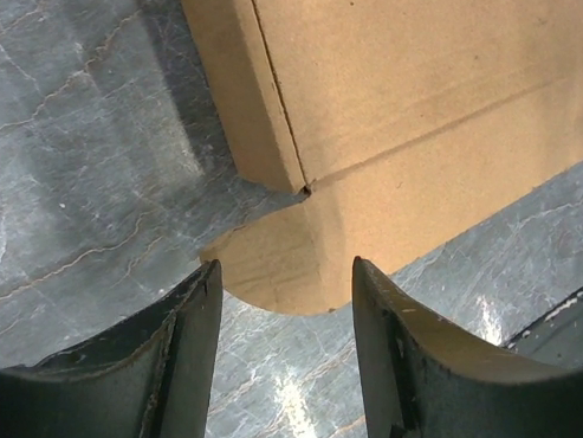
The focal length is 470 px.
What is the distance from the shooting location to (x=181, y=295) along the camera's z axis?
11.2cm

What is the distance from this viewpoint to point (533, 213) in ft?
0.94

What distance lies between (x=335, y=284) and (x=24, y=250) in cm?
10.9

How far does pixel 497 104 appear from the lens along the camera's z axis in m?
0.18

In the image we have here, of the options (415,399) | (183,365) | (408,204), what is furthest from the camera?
(408,204)

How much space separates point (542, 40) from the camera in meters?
0.19

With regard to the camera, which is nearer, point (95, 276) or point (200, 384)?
point (200, 384)

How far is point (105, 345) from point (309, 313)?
9.4 cm

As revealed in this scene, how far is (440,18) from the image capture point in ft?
0.53

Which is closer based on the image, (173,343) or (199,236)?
(173,343)

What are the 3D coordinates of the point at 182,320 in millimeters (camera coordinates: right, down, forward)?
(-23, 21, 98)

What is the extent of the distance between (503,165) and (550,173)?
0.04 metres

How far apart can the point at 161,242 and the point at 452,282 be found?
167 millimetres

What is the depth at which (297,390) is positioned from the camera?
0.744ft

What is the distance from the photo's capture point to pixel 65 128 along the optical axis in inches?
6.27

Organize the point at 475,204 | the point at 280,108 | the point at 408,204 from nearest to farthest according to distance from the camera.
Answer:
the point at 280,108
the point at 408,204
the point at 475,204

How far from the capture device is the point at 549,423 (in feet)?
0.13

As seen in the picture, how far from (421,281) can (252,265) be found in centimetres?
13.0

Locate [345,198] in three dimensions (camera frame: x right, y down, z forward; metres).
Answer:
(0.018, -0.007, 0.157)

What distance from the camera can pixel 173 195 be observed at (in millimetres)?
181

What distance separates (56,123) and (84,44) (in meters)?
0.03

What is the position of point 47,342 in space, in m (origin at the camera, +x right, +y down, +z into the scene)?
(-0.089, 0.045, 0.170)

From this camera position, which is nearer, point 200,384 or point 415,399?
point 415,399
